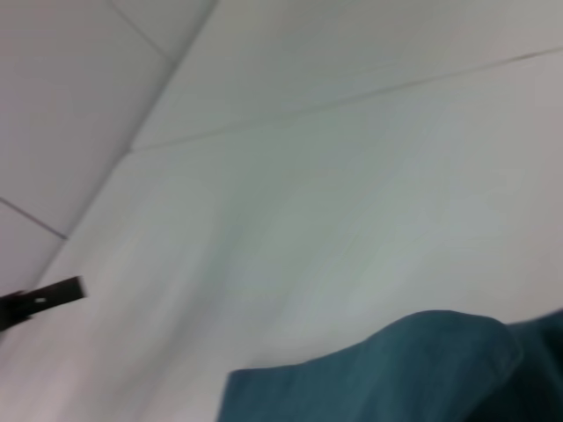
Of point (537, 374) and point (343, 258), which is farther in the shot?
point (343, 258)

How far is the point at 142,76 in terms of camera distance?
1.008 meters

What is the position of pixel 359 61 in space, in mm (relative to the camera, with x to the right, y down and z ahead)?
(80, -169, 591)

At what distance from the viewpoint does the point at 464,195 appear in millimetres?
382

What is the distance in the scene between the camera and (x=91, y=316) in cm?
66.8

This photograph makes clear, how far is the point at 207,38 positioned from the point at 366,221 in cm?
70.4

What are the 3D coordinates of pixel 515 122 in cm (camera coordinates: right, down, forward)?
(16.7, -6.6, 39.1)

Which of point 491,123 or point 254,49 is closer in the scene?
point 491,123

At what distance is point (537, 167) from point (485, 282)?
0.089m

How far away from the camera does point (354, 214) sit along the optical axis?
0.448 meters

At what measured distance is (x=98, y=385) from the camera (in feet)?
1.843

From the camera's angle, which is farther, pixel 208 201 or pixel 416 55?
pixel 208 201

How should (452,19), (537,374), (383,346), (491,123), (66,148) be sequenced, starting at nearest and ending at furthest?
(537,374)
(383,346)
(491,123)
(452,19)
(66,148)

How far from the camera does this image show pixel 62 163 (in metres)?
0.905

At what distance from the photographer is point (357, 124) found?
52.3cm

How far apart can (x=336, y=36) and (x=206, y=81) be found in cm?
29.7

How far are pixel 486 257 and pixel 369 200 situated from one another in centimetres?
12.5

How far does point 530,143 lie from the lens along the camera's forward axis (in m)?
0.371

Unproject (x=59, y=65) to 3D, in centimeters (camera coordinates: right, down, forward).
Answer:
(-38.1, -24.9, 90.3)

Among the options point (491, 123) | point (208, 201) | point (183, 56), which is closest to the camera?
point (491, 123)

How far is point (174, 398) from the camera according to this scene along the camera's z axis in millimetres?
464

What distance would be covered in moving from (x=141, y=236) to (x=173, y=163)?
12.6cm

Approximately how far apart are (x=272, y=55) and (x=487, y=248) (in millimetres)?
509
